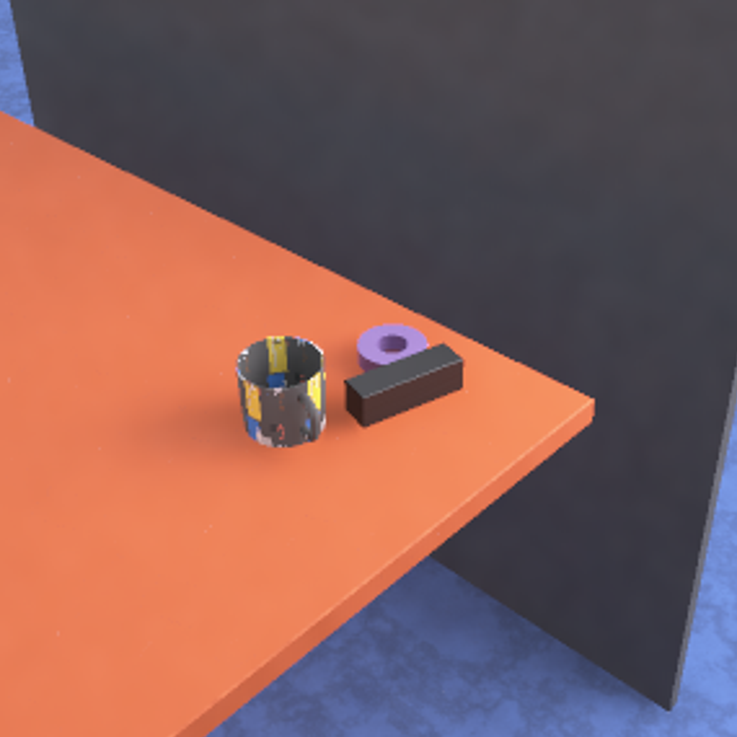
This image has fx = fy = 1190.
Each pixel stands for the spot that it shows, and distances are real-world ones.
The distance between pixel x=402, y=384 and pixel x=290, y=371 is 4.4 inches.
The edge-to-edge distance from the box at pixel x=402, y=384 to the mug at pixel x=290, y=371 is 0.8 inches.
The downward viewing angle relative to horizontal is 37°.
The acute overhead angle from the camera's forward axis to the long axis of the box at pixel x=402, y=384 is 60°.
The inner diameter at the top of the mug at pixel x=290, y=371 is 3.2 inches.
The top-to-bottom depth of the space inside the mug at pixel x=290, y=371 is 2.7 inches.
